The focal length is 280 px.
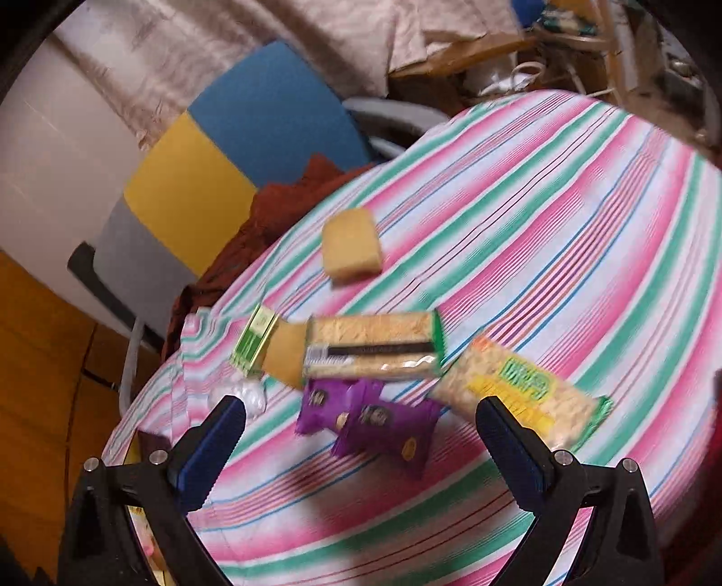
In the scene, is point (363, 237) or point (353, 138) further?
point (353, 138)

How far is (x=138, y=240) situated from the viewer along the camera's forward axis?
743mm

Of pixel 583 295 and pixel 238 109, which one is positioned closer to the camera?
pixel 583 295

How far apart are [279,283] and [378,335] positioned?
0.190 meters

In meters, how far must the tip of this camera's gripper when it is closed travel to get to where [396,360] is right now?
0.065

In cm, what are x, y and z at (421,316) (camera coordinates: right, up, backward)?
(4.6, 0.0, -20.5)

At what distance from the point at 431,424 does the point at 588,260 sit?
0.177 m

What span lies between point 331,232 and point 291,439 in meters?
0.203

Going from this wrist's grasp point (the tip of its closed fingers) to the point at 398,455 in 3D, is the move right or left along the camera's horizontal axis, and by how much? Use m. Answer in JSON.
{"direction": "right", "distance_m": 0.023}

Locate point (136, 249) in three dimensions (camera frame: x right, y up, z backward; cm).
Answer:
(-81.2, 24.2, -75.7)

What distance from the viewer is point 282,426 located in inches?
9.57

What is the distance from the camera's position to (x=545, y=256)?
186 millimetres

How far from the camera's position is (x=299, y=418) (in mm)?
210

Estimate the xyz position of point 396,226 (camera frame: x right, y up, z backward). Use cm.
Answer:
(4.0, 9.6, -28.6)

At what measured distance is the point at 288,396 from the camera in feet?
0.843

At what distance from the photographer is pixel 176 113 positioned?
0.647 metres

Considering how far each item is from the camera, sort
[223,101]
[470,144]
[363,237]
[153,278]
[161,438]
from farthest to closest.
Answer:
[153,278] > [223,101] > [161,438] > [470,144] > [363,237]

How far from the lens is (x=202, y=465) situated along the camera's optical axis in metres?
0.067

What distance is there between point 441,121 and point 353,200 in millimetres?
260

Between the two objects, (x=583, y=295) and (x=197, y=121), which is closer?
(x=583, y=295)

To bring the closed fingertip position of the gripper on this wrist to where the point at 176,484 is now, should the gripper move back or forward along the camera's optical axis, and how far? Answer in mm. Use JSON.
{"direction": "back", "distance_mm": 76}

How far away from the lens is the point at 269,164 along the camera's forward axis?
2.379ft

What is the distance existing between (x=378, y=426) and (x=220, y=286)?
615 millimetres

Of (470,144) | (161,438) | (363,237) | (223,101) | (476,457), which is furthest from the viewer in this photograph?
(223,101)

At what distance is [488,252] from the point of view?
217 mm

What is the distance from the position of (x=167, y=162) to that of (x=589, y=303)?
104.1cm

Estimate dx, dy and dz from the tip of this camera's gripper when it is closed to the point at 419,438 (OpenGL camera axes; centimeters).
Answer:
(3.7, -4.0, -3.1)
